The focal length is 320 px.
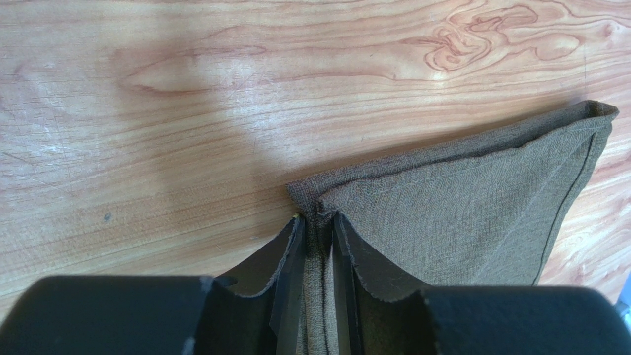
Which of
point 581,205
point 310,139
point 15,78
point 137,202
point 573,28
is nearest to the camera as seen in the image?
point 15,78

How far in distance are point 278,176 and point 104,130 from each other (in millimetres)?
65

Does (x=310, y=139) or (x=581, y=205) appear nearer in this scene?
(x=310, y=139)

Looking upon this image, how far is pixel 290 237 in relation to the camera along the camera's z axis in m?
0.109

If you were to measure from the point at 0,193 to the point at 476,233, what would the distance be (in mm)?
245

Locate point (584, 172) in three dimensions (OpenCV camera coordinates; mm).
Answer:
(213, -6, 255)

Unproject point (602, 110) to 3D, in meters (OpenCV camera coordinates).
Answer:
(0.204, -0.051, 0.229)

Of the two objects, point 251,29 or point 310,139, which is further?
point 310,139

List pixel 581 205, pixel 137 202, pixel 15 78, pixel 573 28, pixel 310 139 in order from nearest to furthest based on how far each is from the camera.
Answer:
pixel 15 78 < pixel 137 202 < pixel 310 139 < pixel 573 28 < pixel 581 205

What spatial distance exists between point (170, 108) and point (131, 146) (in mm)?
19

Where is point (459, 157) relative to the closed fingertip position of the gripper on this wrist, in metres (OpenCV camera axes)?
(0.083, -0.033, 0.039)

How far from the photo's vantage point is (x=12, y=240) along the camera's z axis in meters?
0.104

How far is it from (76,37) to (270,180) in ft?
0.263

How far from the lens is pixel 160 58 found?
0.104 m

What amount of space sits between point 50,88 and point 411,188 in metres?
0.160

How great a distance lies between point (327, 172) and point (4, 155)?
0.113 meters

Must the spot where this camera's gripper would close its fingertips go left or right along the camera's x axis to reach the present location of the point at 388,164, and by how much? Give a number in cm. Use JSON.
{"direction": "right", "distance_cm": 3.6}

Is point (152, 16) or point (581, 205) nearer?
point (152, 16)

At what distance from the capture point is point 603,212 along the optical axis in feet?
1.067

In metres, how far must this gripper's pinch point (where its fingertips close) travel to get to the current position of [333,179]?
0.021

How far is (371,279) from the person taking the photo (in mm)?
76

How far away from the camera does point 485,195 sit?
21.0 cm

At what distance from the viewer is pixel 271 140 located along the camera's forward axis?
0.435 ft

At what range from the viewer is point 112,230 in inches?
4.58

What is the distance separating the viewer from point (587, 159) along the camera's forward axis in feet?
0.816

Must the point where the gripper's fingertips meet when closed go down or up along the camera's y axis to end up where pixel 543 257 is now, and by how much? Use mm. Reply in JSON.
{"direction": "down", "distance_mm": 48}

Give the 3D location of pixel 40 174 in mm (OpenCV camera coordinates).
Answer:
(-89, -2, 101)
